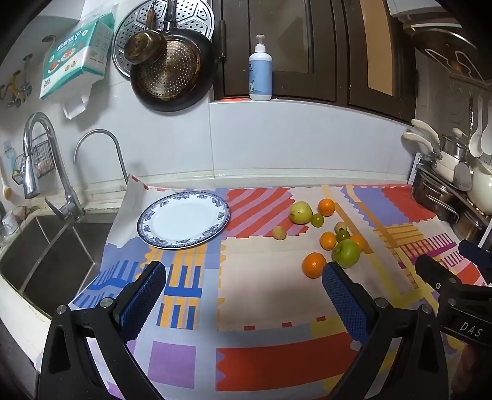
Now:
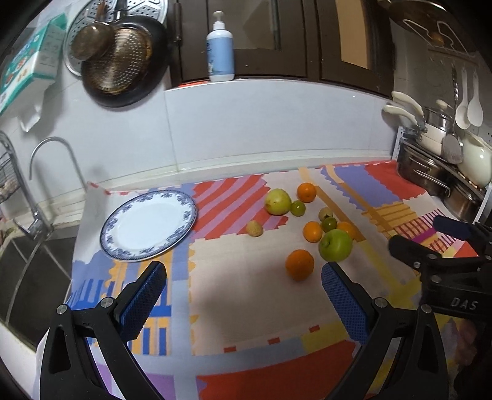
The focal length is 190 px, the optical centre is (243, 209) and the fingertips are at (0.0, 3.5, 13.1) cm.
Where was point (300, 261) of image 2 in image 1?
[315, 263]
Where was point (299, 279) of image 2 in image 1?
[313, 277]
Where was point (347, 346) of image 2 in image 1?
[347, 337]
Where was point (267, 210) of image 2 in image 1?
[291, 219]
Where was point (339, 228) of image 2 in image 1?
[351, 239]
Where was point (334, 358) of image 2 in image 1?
[334, 346]
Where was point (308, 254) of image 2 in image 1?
[322, 257]
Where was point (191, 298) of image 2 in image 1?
[220, 284]
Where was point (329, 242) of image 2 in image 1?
[341, 249]
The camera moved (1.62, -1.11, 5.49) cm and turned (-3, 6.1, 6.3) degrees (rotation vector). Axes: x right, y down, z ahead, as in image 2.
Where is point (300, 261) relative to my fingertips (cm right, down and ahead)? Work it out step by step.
Same point in image 1: (315, 263)
Lens distortion: small
Corrected for the turn = (315, 263) rotated by (3, -6.1, -6.3) degrees = (297, 244)
Parallax in y = 244 - 261 = -17 px
Pixels from centre = 244 - 209 = 35 px
Depth = (focal length × move down - pixels from centre × move ahead) / parallax = (190 × (-1.11) - 35 × 5.49) / (-17) = (-210.9 - 192.15) / (-17) = -403.05 / (-17) = 23.7 cm
Right of the camera ≈ 7.5 cm
Down from the camera ≈ 7.0 cm
Offset = (right, down, depth) - fingertips = (7.5, 7.0, 23.7) - (0.0, 3.5, 13.1) = (7.5, 3.5, 10.6) cm
If I closed now, would that point be between the fingertips? no
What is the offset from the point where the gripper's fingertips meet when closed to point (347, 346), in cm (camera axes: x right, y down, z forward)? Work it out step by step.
Same point in image 1: (347, 337)
Lens distortion: too large to triangulate
Depth ≈ 15.3 cm
Right of the camera ≈ 12.2 cm
Down from the camera ≈ 16.0 cm
Offset = (right, down, depth) - fingertips = (12.2, 16.0, 15.3) - (0.0, 3.5, 13.1) = (12.2, 12.5, 2.2) cm
If I closed now, would that point be between the fingertips? no
